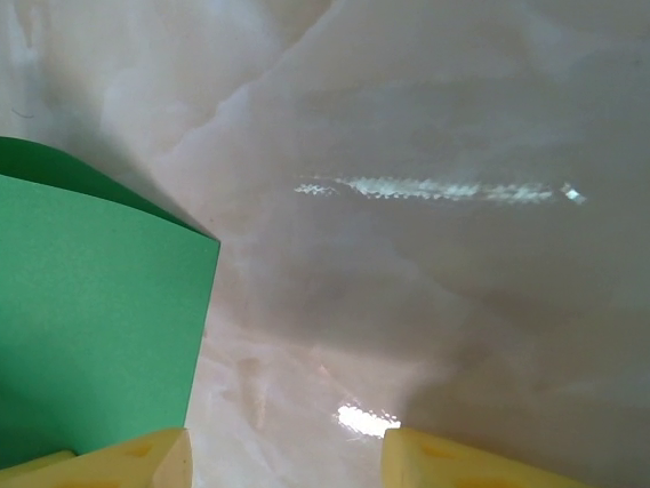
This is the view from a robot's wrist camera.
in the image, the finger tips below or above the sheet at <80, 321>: below
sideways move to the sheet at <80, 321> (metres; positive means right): -0.061
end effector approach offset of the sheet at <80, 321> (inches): 1.8
